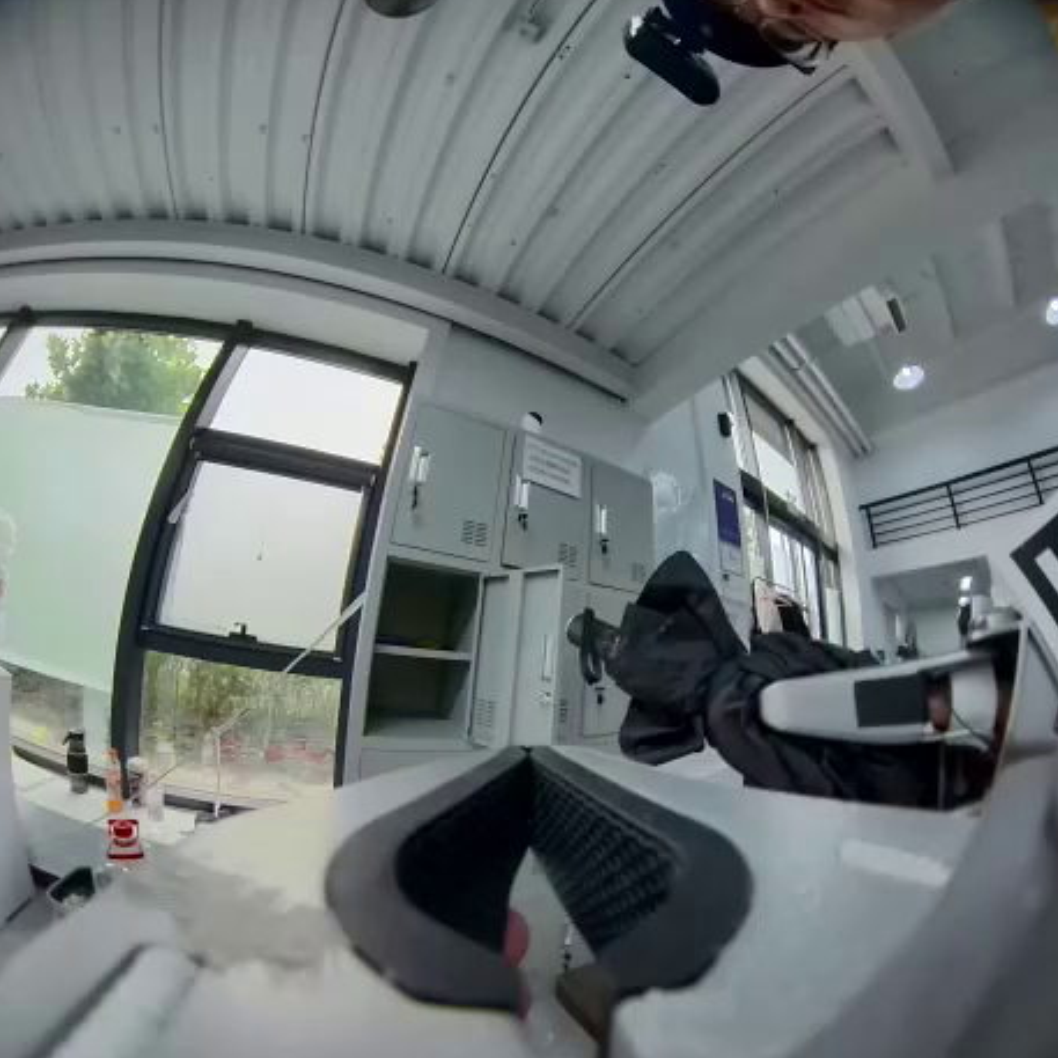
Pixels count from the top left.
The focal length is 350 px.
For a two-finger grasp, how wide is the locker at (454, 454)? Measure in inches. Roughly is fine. approx. 10 in
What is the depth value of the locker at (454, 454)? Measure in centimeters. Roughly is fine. approx. 92 cm
